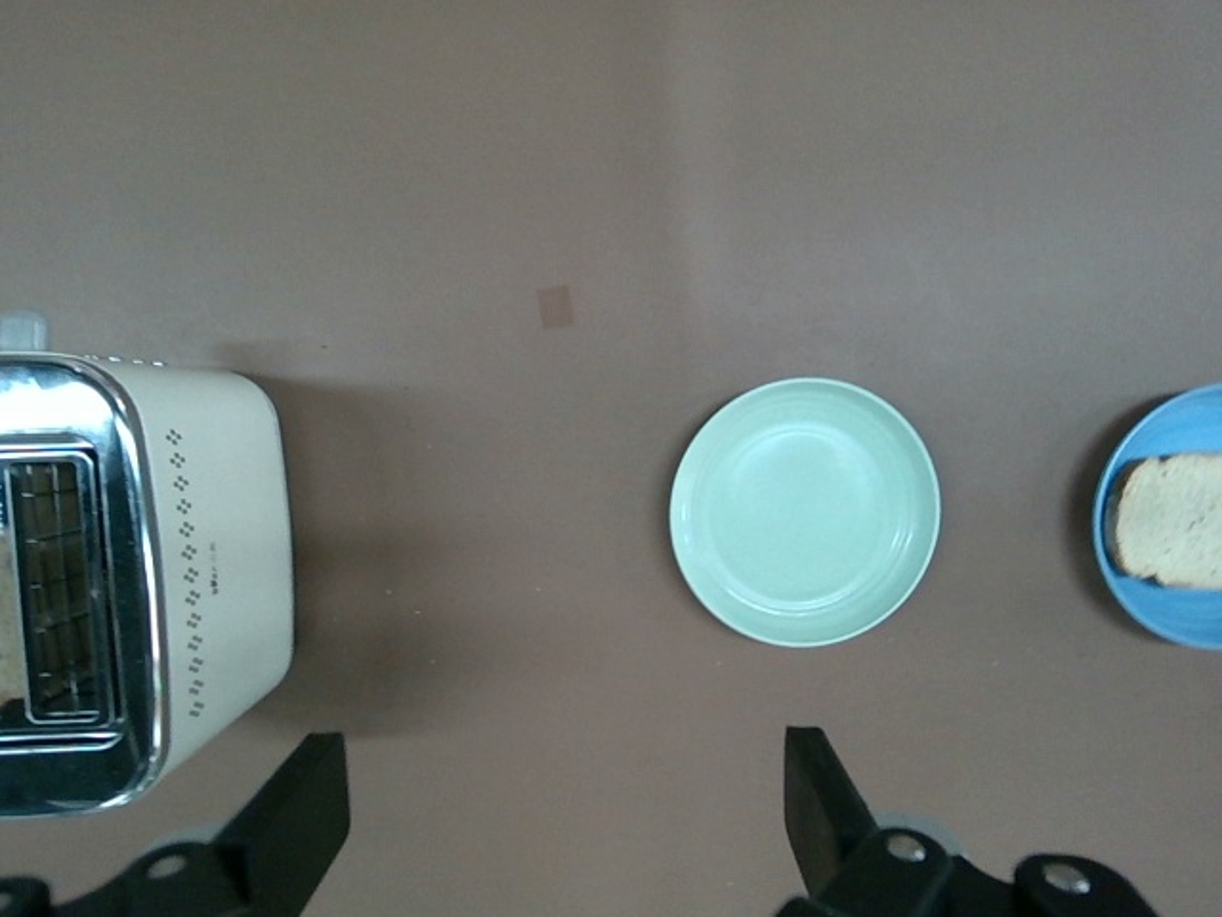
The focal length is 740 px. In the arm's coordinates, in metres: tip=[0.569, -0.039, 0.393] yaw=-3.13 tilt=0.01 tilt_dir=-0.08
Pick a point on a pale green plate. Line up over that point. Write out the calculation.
Pale green plate: pixel (804, 497)
Spot straight below the gripper: (610, 502)
Error right in the picture ≈ 0.146 m
Error up in the picture ≈ 0.001 m
Picture right, in the arm's axes = (cos(yaw), sin(yaw)) = (cos(-3.13), sin(-3.13)) = (-1.000, -0.012)
Picture up, in the arm's axes = (-sin(yaw), cos(yaw)) = (0.012, -1.000)
Move = error right * picture right + error up * picture up = 0.146 * (-1.000, -0.012) + 0.001 * (0.012, -1.000) = (-0.146, -0.003) m
Goal = tip + move = (0.569, -0.039) + (-0.146, -0.003) = (0.423, -0.042) m
Distance to move = sqrt((-0.146)^2 + (-0.003)^2) = 0.146 m
Lined up already (within 0.02 m)? 0.146 >= 0.02, so no
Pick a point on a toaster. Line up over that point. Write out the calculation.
Toaster: pixel (146, 553)
Spot straight below the gripper: (610, 502)
Error right in the picture ≈ -0.240 m
Error up in the picture ≈ 0.003 m
Picture right, in the arm's axes = (cos(yaw), sin(yaw)) = (cos(-3.13), sin(-3.13)) = (-1.000, -0.012)
Picture up, in the arm's axes = (-sin(yaw), cos(yaw)) = (0.012, -1.000)
Move = error right * picture right + error up * picture up = -0.240 * (-1.000, -0.012) + 0.003 * (0.012, -1.000) = (0.240, 0.000) m
Goal = tip + move = (0.569, -0.039) + (0.240, 0.000) = (0.809, -0.039) m
Distance to move = sqrt(0.240^2 + 0.000^2) = 0.240 m
Lined up already (within 0.02 m)? 0.240 >= 0.02, so no
